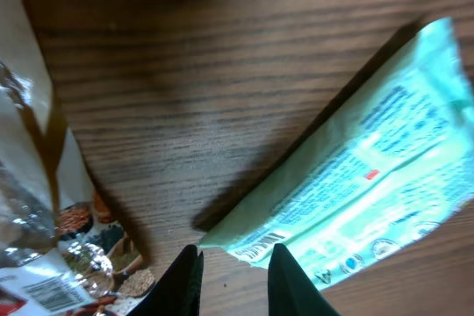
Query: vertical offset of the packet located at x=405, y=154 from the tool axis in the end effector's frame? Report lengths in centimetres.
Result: 2.8 centimetres up
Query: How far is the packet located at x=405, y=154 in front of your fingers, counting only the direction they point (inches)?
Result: approximately 0.9 inches
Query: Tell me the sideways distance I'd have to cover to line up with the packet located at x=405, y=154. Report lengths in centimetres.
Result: 6.5 centimetres right
